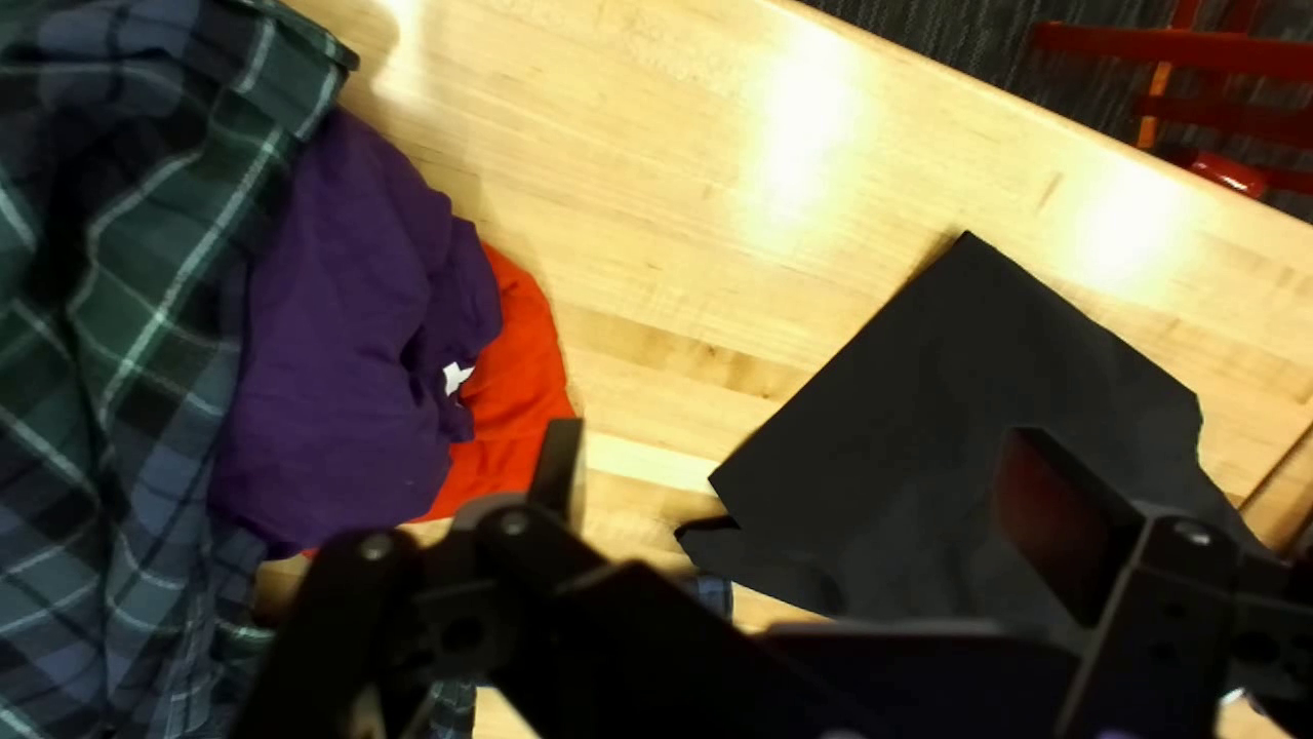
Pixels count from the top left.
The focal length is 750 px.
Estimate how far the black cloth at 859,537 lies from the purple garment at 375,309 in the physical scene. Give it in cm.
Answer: 33.4 cm
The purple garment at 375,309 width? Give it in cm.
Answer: 9.1 cm or so.
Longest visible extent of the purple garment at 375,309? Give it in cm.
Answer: Somewhere around 19.9 cm.
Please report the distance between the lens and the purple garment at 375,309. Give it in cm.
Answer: Roughly 31.0 cm from the viewpoint.
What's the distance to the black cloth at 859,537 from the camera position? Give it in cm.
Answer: 49.1 cm or so.
